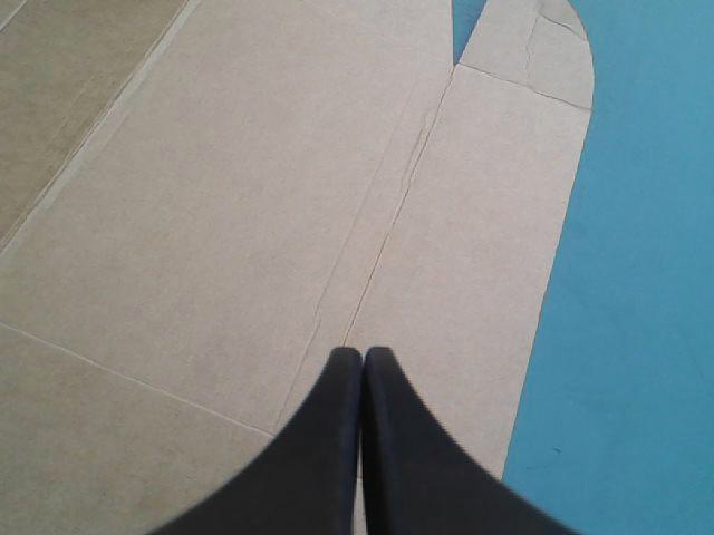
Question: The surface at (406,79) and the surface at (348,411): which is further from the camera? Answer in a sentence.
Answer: Of the surface at (406,79) and the surface at (348,411), the one sitting further away is the surface at (406,79).

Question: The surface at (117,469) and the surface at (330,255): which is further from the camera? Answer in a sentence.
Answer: Of the surface at (117,469) and the surface at (330,255), the one sitting further away is the surface at (330,255).

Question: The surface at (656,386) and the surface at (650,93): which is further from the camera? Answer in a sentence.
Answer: Of the surface at (656,386) and the surface at (650,93), the one sitting further away is the surface at (650,93).

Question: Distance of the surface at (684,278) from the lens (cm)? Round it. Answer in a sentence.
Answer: From the viewpoint of this photo, the surface at (684,278) is 34 cm away.

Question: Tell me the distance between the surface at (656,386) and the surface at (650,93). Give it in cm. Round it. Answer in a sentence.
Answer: The vector from the surface at (656,386) to the surface at (650,93) has a length of 21 cm.

